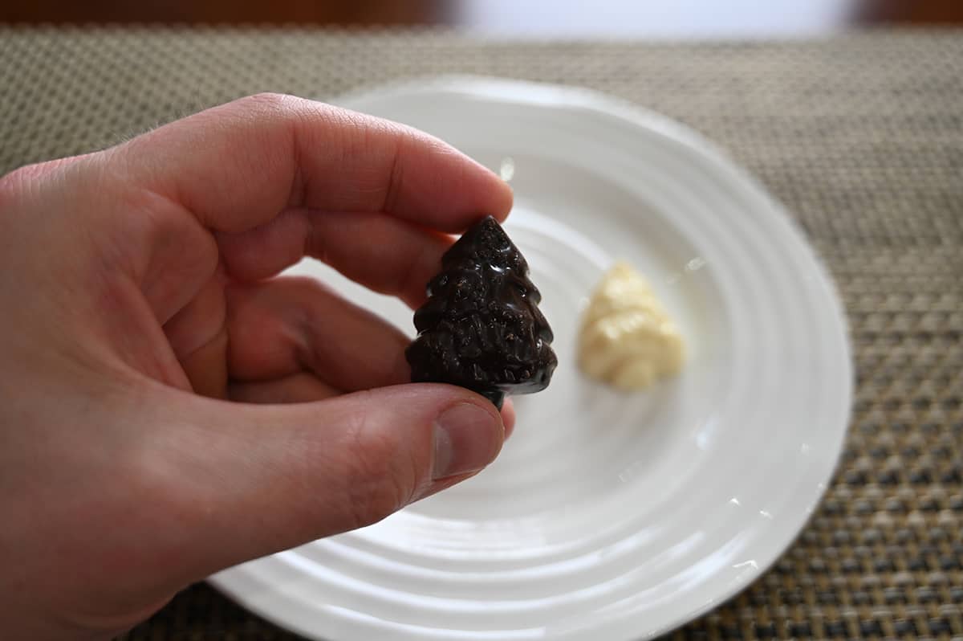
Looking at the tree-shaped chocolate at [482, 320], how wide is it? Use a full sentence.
The tree-shaped chocolate at [482, 320] is roughly 24 mm across.
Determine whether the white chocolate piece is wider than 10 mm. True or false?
True
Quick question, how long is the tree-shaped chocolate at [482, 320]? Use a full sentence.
End to end, the tree-shaped chocolate at [482, 320] spans about 35 mm.
